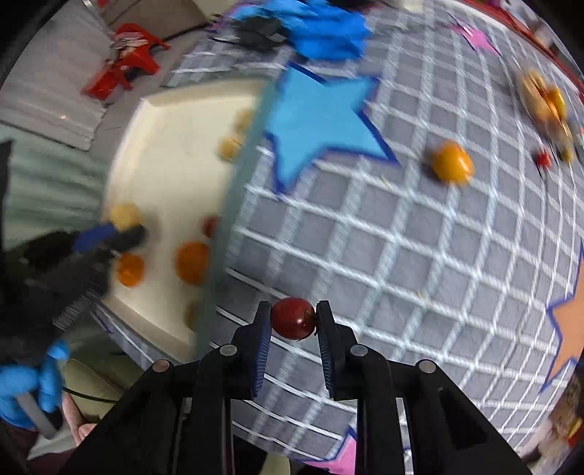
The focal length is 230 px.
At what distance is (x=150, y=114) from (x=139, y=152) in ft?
0.219

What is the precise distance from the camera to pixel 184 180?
0.238 metres

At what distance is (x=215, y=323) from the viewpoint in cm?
21.1

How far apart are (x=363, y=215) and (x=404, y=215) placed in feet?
0.121

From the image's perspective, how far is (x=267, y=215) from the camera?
0.205 meters

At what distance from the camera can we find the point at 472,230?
0.156 meters

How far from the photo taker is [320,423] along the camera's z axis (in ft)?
0.588

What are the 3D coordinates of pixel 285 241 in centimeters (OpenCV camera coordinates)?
(-0.4, -0.4, 19.9)

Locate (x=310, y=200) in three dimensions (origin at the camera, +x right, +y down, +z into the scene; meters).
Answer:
(0.018, -0.041, 0.196)

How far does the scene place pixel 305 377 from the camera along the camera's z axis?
18.7 cm

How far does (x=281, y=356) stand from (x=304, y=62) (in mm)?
330

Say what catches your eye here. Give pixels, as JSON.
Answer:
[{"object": "red fruit", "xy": [293, 318]}]

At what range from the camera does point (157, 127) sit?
26.3cm

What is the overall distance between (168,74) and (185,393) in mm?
461

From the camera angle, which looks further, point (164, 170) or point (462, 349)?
point (164, 170)

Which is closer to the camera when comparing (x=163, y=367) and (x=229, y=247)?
(x=163, y=367)

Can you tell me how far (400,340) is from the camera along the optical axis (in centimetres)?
16.7

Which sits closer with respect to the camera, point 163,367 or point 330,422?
point 163,367
